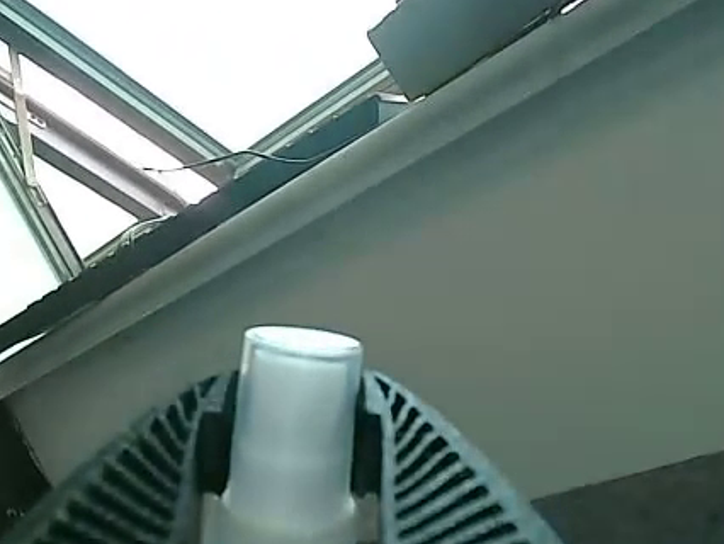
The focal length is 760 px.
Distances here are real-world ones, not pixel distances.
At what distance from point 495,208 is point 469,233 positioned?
2.4 centimetres

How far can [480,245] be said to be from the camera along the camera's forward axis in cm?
49.0

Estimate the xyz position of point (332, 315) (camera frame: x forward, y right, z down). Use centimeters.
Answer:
(55.7, -2.2, 3.1)

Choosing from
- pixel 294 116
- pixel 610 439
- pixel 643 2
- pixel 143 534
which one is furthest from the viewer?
pixel 294 116

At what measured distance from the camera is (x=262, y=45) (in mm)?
924

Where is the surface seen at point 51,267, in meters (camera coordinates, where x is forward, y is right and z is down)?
(0.964, -0.395, -0.005)

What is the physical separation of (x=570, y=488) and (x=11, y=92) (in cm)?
90.3

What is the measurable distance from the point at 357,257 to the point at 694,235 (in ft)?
0.694

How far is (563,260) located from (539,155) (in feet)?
0.218

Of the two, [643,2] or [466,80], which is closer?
[643,2]

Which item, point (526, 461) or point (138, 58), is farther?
point (138, 58)

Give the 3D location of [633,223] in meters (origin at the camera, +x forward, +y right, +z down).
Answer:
(0.446, 0.155, -0.028)

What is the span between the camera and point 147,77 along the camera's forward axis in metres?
1.028

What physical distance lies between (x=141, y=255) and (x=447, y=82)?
280 millimetres

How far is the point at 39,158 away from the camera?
3.526 ft

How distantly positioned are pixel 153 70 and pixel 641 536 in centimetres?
84.0

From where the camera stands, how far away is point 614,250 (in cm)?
45.6

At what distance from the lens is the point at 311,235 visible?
0.541 m

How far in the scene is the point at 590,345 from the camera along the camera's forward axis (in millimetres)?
481

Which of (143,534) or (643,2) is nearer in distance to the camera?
(143,534)

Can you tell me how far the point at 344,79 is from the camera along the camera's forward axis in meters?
0.889

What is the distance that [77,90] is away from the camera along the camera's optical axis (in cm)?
105.0

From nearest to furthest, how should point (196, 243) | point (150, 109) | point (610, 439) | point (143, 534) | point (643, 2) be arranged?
point (143, 534), point (643, 2), point (610, 439), point (196, 243), point (150, 109)
